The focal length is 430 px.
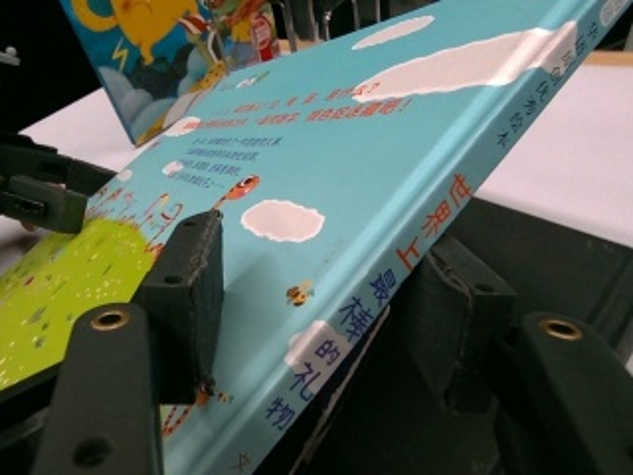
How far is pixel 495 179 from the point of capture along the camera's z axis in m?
0.28

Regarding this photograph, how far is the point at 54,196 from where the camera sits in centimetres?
22.6

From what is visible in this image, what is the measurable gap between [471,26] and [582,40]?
0.05 metres

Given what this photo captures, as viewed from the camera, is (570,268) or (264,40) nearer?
(570,268)

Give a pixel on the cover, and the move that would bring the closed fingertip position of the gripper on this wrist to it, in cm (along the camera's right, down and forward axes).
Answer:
[331, 127], offset (0.8, -4.7, 4.6)

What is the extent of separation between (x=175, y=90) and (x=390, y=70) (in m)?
0.31

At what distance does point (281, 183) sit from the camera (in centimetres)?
14.5

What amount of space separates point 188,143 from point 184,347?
0.20 metres

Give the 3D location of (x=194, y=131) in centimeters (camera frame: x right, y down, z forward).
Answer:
(-7.6, -6.6, 26.2)

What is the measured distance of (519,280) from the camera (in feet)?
0.58

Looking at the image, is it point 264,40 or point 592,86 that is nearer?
point 592,86

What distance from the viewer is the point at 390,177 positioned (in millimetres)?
97

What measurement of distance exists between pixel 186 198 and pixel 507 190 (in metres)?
0.19

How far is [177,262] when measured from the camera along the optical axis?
0.08m

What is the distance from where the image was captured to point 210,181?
0.19 metres

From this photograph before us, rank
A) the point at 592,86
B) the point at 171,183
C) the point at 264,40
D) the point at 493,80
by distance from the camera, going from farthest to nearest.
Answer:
1. the point at 264,40
2. the point at 592,86
3. the point at 171,183
4. the point at 493,80

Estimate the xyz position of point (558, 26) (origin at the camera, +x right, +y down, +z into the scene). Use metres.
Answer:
(0.054, -0.048, 0.103)

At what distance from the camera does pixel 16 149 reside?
10.50 inches
